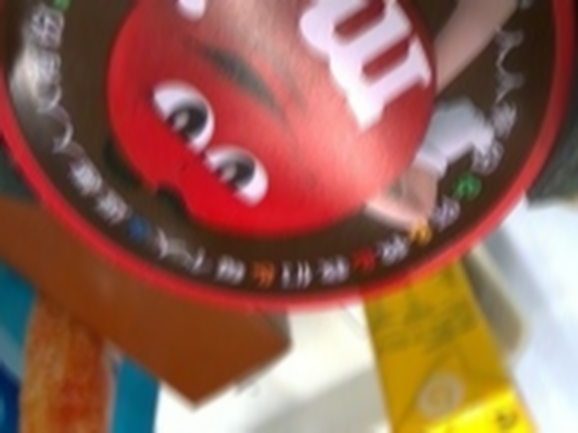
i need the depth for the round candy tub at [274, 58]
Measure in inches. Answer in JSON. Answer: {"result_in": 3.0}
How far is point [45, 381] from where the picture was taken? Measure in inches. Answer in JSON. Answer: {"result_in": 8.8}
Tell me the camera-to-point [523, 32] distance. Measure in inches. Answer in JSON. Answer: {"result_in": 2.9}
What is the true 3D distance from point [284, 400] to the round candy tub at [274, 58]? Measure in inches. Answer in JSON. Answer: {"result_in": 11.6}
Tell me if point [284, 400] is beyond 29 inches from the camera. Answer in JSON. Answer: {"result": false}
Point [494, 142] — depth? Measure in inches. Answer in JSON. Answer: {"result_in": 3.2}
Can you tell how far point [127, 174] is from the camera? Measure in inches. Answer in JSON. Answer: {"result_in": 3.3}
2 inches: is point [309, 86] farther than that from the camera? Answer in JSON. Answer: {"result": true}
